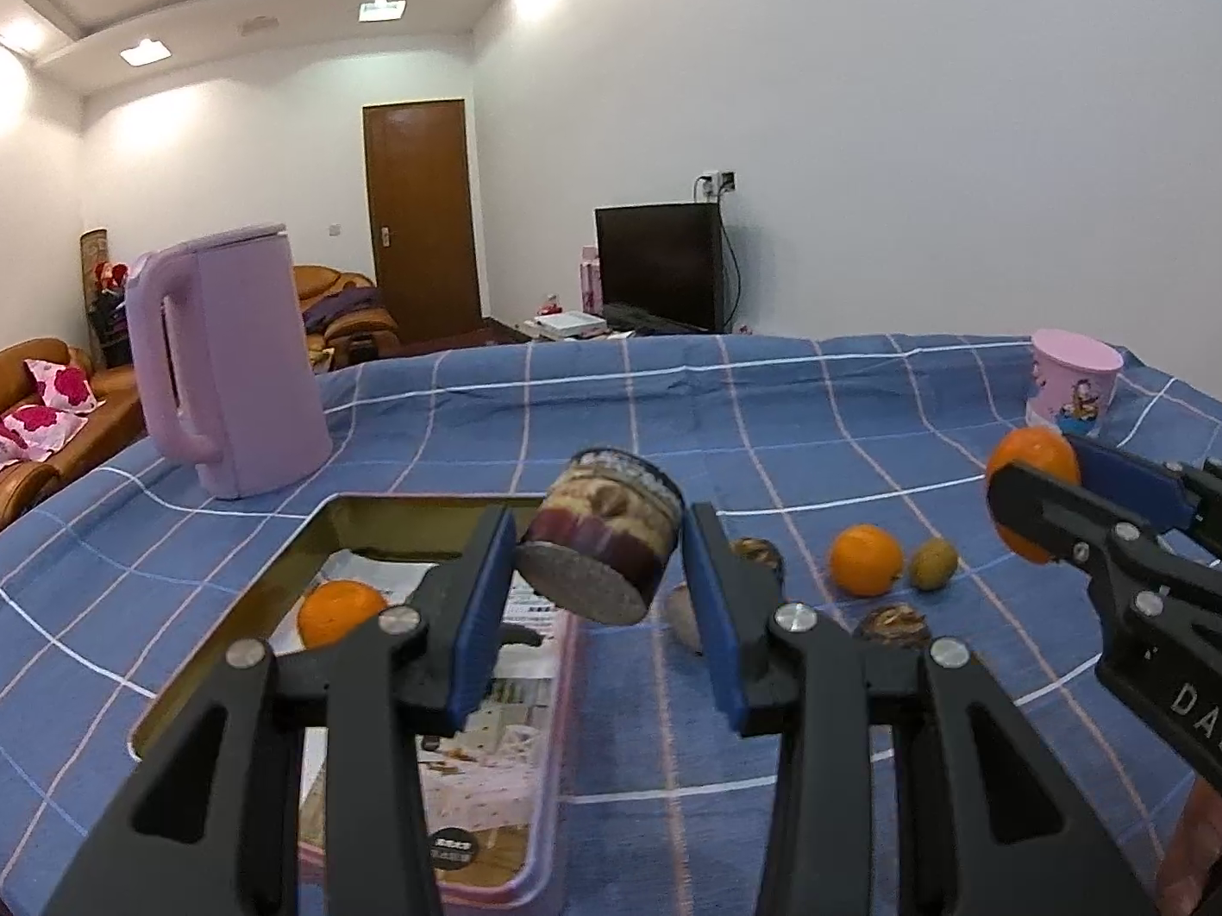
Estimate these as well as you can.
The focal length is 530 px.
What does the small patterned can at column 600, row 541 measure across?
Around 3.0cm, I'd say.
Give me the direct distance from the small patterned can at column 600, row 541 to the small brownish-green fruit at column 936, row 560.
My estimate is 21.4cm.
